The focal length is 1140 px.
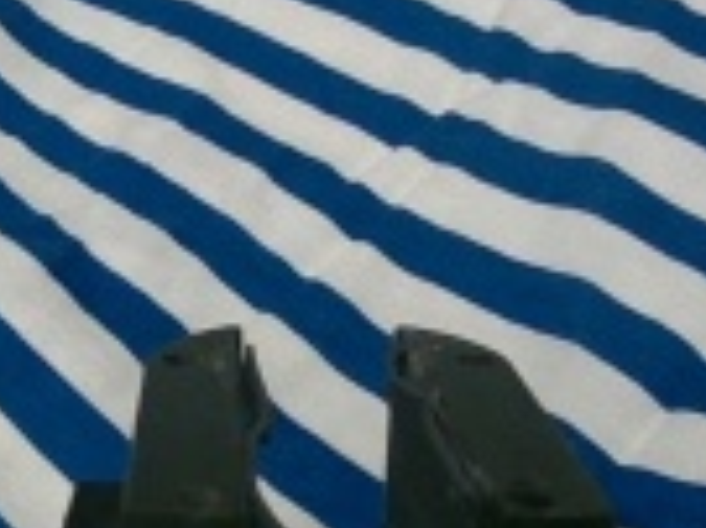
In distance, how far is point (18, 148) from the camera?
19.8 cm

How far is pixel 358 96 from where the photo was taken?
20.1 centimetres

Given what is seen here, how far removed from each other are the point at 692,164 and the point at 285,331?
68mm

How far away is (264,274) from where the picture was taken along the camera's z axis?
0.568ft

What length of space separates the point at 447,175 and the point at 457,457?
10.7 centimetres

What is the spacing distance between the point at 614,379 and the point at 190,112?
0.087 m

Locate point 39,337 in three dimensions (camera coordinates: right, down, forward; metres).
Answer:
(-0.047, 0.011, 0.164)

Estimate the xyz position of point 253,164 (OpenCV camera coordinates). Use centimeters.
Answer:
(-1.7, -1.6, 19.0)

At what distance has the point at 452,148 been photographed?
0.626ft

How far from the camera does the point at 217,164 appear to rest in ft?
0.625

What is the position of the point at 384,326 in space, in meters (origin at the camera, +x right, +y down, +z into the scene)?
(0.004, 0.009, 0.166)

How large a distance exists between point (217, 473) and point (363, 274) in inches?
3.70

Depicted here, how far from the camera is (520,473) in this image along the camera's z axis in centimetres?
8.0

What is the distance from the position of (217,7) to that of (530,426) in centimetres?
15.1

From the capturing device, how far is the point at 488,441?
8.4cm

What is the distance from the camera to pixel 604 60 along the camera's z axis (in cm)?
19.8

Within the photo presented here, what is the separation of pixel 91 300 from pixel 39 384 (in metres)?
0.017

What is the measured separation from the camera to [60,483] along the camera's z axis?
14.7 centimetres
